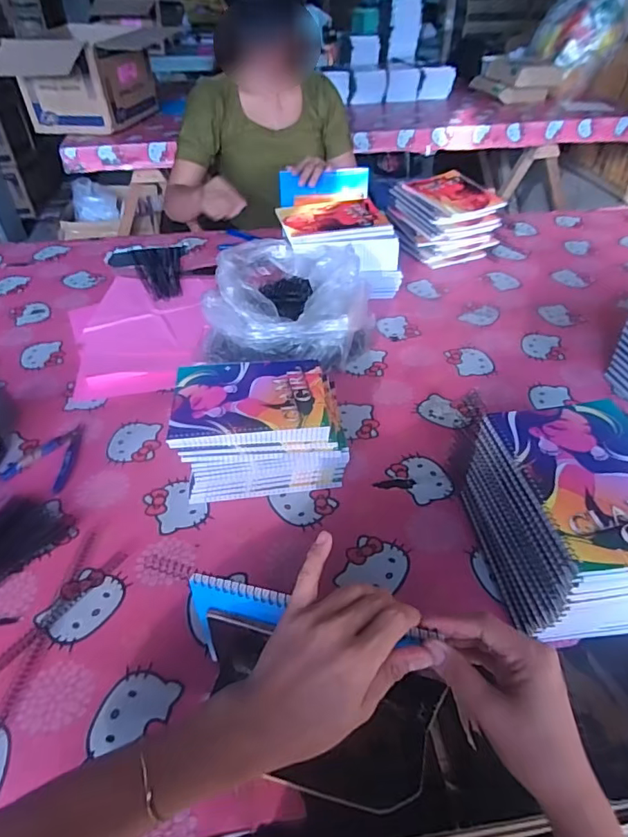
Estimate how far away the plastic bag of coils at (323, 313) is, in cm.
88.1
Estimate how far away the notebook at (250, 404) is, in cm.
67.0
